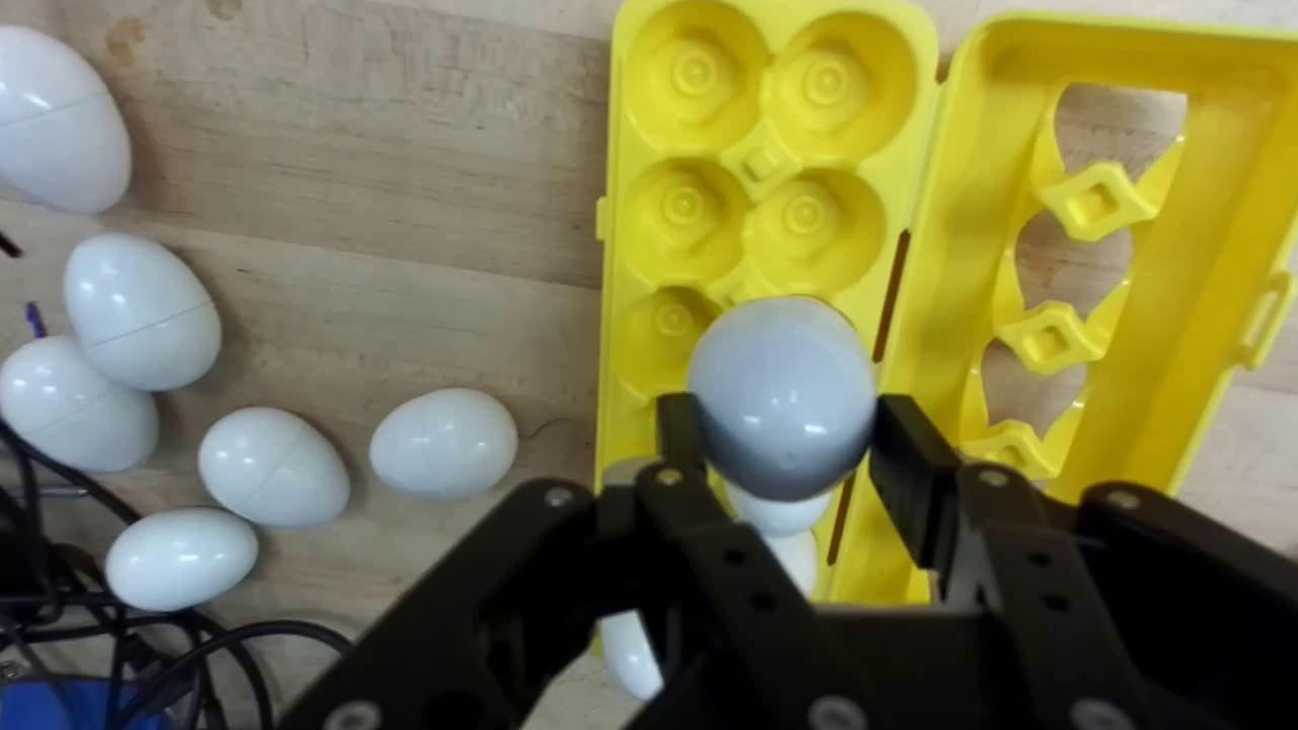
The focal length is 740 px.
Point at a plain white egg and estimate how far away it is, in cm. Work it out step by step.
Position in the image: (443, 444)
Endpoints: (371, 443), (517, 443)
Span in the image = 517 − 371 = 146 px
True span ≈ 5.8 cm
Distance from the camera = focal length × true span / span in the image = 740 × 5.8 / 146 = 29.4 cm
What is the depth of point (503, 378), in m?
0.321
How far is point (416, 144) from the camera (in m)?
0.277
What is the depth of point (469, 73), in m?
0.265
